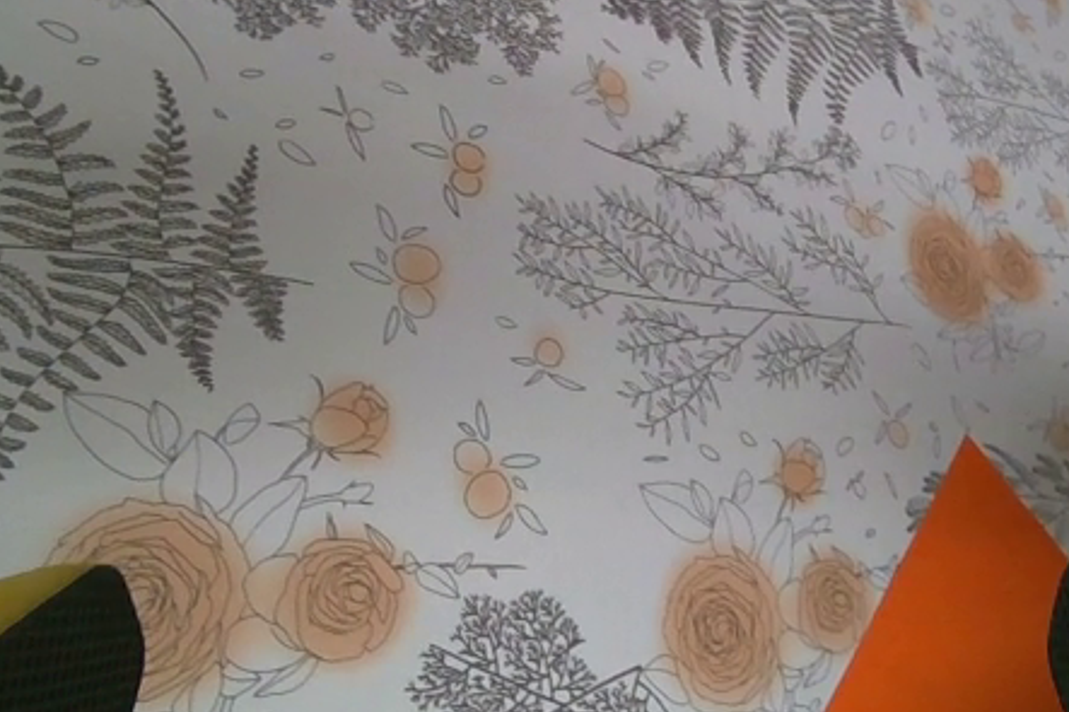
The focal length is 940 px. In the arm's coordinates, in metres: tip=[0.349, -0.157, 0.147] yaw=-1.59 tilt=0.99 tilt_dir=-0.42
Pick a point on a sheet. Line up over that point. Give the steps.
Sheet: at (951, 679)
Going straight down, the gripper lands at: (268, 648)
Gap right in the picture ≈ 0.209 m
Gap up in the picture ≈ -0.007 m
Picture right, in the arm's axes = (cos(yaw), sin(yaw)) = (cos(-1.59), sin(-1.59)) = (-0.019, -1.000)
Picture up, in the arm's axes = (-sin(yaw), cos(yaw)) = (1.000, -0.019)
Move = gap right × picture right + gap up × picture up = 0.209 × (-0.019, -1.000) + (-0.007) × (1.000, -0.019) = (-0.011, -0.209) m
Goal = tip + move = (0.349, -0.157) + (-0.011, -0.209) = (0.338, -0.366) m
Length of the move = √((-0.011)² + (-0.209)²) = 0.209 m
Lined up already (within 0.02 m)? 0.209 ≥ 0.02, so no
